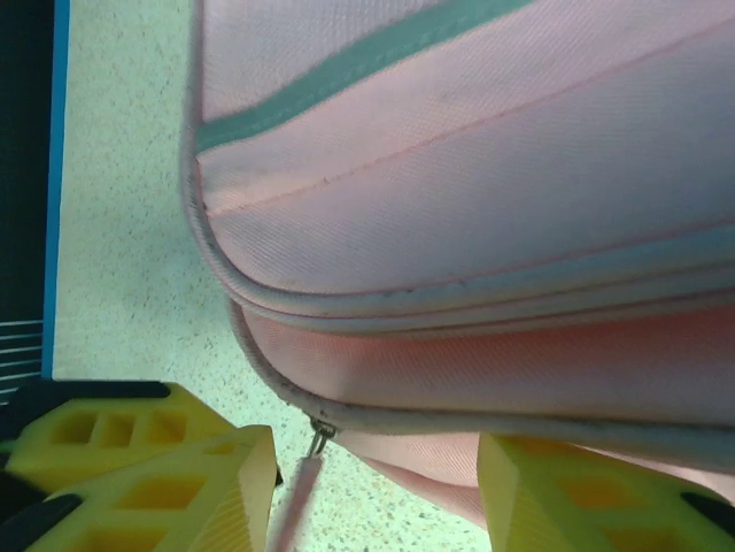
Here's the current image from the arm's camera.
camera to point (130, 382) longer than camera to point (4, 306)?
nope
Tell me how far into the scene point (325, 488) sits, measured from the camera.
The z-distance from the camera to point (325, 488) is 27.0 cm.
How far is point (325, 488) to point (92, 452)?
A straight line from point (325, 488) to point (92, 452) would be 18.5 cm long.
